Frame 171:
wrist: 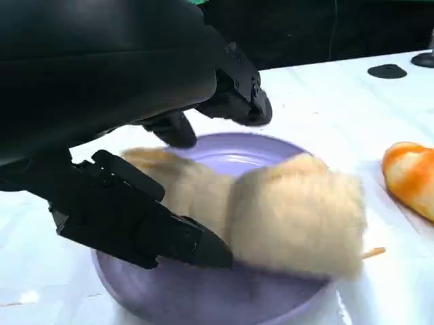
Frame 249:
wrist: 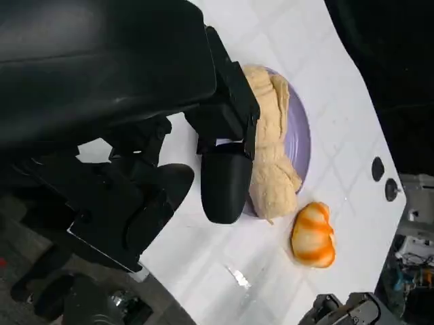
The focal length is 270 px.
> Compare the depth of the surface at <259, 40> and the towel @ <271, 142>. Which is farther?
surface at <259, 40>
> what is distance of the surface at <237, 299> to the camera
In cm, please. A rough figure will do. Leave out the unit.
36
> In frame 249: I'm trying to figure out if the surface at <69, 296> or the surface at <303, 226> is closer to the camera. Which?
surface at <303, 226>
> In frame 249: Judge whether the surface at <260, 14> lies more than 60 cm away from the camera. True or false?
False
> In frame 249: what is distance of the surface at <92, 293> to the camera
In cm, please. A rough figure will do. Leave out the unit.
55
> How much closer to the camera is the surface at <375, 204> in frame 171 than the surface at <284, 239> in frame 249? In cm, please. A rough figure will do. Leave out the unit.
19
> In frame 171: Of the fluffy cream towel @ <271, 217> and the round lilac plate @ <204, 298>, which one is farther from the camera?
round lilac plate
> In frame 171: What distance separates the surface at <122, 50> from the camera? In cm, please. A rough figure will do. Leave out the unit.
6
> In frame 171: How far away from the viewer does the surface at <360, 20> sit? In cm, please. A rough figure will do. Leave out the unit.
71
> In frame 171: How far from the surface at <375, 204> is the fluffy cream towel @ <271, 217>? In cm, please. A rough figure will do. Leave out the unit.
13
